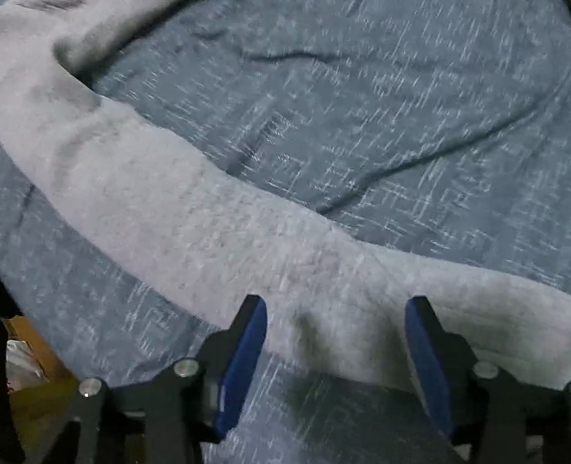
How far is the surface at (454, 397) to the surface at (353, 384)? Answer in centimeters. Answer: approx. 11.1 centimeters
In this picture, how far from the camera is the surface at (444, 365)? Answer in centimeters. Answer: approx. 7.7 centimeters
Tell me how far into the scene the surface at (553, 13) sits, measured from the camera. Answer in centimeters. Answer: approx. 18.5 centimeters
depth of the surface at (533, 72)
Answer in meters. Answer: approx. 0.185 meters
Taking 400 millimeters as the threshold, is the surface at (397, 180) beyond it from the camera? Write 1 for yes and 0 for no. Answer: 0
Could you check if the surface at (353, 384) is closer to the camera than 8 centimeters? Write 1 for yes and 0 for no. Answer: 0
